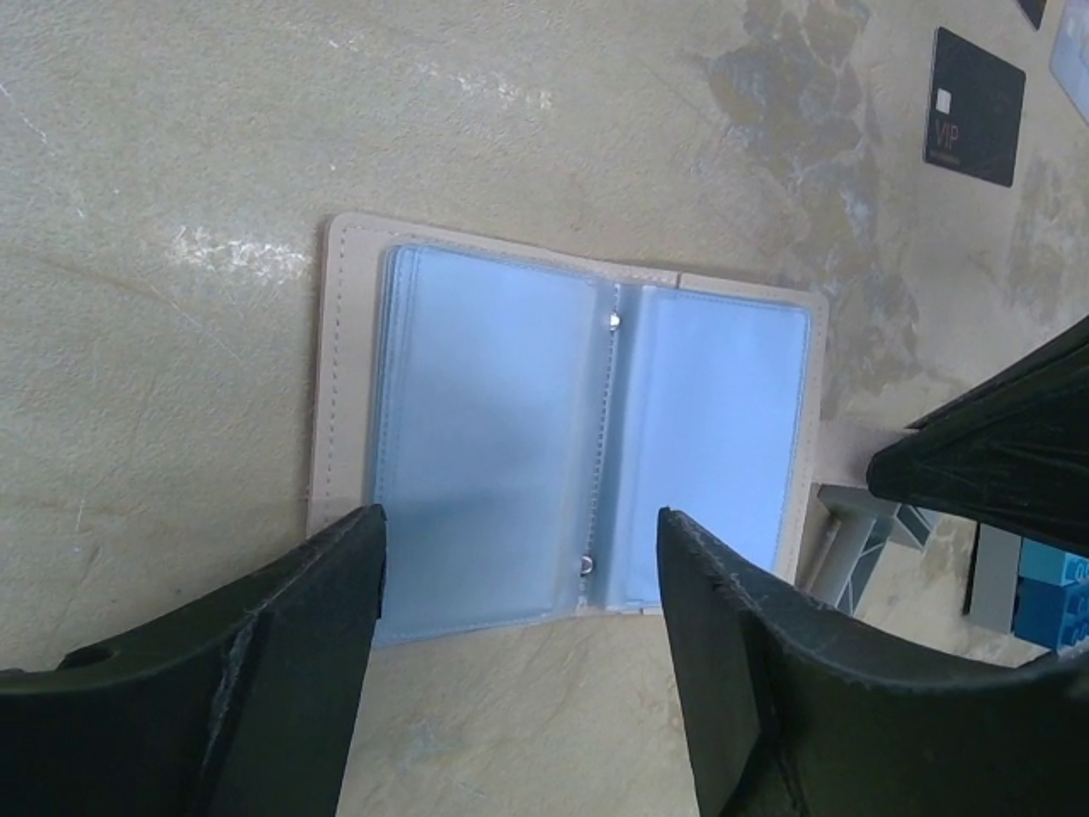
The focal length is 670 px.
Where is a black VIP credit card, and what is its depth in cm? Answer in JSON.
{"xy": [977, 92], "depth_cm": 29.3}
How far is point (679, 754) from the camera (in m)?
0.238
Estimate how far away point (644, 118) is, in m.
0.191
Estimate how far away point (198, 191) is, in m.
0.131
